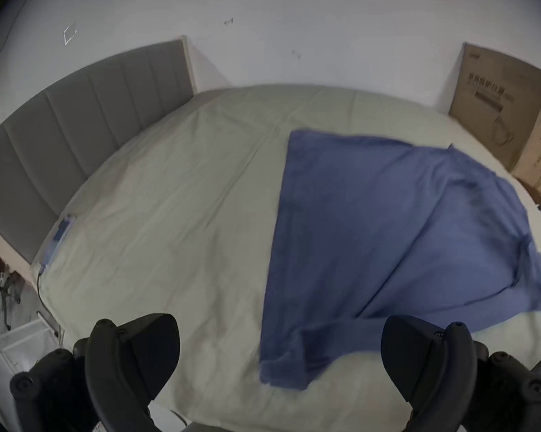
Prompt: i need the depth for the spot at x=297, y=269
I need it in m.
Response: About 0.211 m.

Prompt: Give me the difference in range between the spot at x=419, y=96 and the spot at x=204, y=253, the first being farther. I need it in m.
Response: About 0.507 m.

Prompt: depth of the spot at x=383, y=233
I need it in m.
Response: About 0.234 m.

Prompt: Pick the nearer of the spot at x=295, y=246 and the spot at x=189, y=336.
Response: The spot at x=189, y=336.

